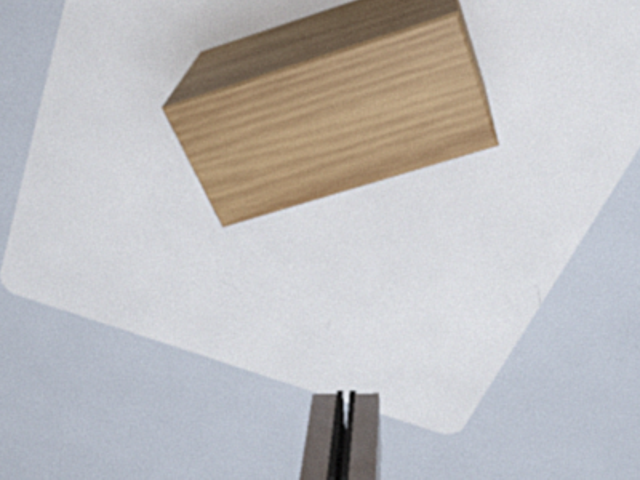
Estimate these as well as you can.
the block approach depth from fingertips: 7.4 inches
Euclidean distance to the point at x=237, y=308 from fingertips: 12.3 inches
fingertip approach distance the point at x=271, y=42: 9.0 inches
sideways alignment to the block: left: 0.7 inches
